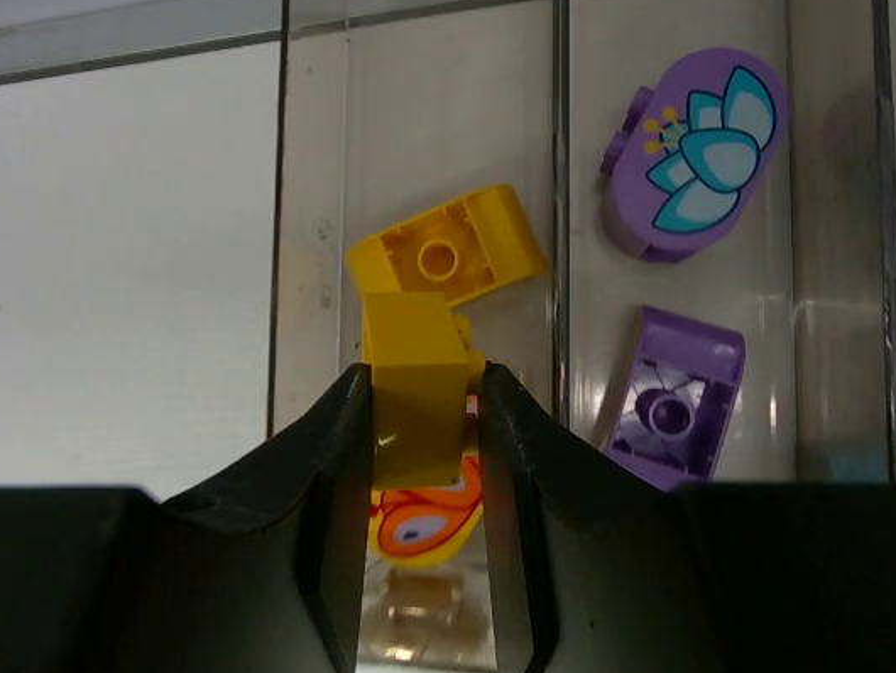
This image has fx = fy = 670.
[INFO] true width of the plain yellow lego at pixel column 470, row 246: 0.03 metres
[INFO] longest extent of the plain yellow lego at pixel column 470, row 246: 0.06 metres
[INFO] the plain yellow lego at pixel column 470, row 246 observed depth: 0.22 metres
